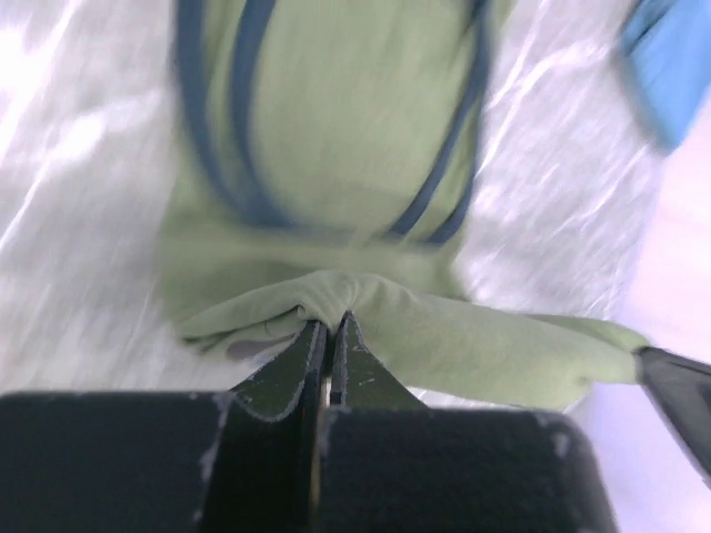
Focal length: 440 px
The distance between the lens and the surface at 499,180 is 42 cm.
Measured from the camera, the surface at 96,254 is 23 cm away.
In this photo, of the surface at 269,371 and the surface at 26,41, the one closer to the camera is the surface at 269,371.
